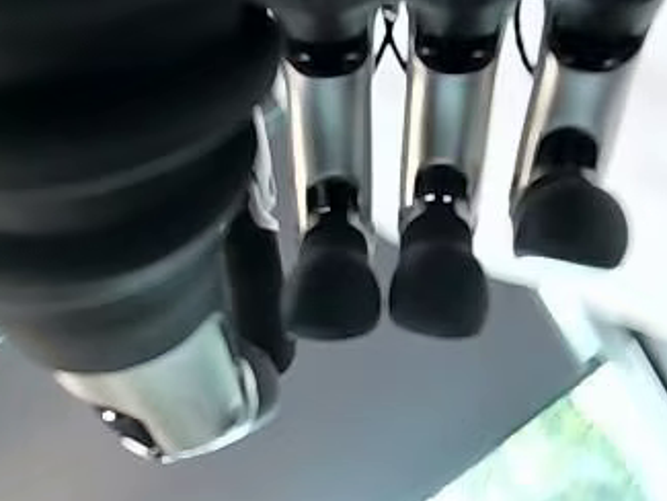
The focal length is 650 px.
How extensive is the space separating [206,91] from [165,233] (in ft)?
0.050

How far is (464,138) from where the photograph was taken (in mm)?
142

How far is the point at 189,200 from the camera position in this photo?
72mm

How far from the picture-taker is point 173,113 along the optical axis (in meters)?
0.065

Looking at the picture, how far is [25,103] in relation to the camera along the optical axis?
0.058 m

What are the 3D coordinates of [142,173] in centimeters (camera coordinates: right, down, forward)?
(-1.9, -0.8, 6.6)

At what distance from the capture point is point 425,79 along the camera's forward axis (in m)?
0.132

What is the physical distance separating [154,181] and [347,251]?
0.244 feet

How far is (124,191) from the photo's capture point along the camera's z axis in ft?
0.219

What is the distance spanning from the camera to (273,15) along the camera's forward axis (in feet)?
0.249

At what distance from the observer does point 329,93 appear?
0.138 meters

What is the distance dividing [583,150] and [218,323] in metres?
0.078

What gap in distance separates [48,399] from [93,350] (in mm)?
1378

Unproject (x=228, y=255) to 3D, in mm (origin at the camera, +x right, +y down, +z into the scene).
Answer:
(-19, 1, 119)

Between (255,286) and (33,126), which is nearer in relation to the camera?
(33,126)

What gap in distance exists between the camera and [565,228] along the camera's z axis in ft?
0.395

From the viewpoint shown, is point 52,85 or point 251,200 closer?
point 52,85

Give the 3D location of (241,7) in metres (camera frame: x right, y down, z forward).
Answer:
(-0.010, -0.025, 0.070)

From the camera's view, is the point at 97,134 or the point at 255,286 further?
the point at 255,286

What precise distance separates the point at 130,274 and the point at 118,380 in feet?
0.080
